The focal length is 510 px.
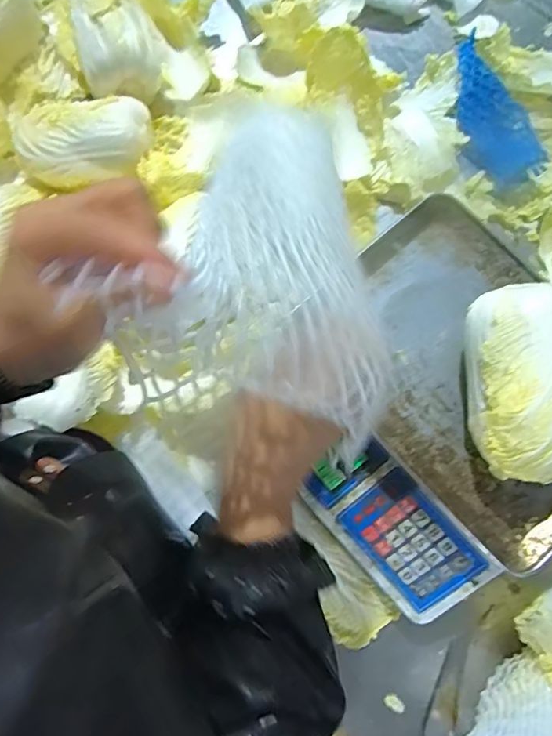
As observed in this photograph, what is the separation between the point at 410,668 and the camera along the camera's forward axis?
0.54 meters

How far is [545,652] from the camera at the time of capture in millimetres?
484

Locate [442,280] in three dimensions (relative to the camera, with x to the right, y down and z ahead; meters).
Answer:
(0.175, -0.090, 0.551)

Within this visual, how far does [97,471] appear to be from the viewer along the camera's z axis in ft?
1.30

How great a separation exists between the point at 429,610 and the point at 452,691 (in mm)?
102

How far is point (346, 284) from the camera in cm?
31.6

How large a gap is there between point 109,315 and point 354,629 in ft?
1.54

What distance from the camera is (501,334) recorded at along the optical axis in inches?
17.77

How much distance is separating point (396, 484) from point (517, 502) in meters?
0.11

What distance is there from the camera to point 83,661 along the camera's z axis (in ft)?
0.62

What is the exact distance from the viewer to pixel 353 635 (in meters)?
0.54

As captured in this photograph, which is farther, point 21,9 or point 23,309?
point 21,9

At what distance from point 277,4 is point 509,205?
0.43 metres

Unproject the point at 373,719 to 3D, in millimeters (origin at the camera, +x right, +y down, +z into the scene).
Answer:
(104, 375, 529)

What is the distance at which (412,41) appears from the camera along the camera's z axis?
0.76 metres

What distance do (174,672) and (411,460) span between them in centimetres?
31.4

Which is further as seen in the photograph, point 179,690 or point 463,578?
point 463,578

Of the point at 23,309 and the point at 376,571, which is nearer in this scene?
the point at 23,309

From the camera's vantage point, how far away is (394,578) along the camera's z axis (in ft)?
1.71

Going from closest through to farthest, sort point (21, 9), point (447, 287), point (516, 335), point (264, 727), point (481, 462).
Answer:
point (264, 727) < point (516, 335) < point (481, 462) < point (447, 287) < point (21, 9)

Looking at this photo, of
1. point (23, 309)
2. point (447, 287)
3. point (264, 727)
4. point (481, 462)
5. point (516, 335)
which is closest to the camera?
point (23, 309)

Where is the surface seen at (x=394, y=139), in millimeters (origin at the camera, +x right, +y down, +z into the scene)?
(149, -287, 668)

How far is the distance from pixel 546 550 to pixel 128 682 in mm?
408
